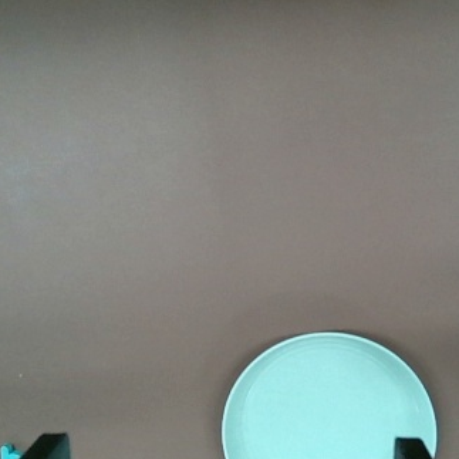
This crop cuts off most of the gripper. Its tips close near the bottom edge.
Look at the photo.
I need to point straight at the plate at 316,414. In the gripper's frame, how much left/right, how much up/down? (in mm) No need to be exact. right by 55, then down by 140
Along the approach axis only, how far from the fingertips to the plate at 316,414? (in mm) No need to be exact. 349
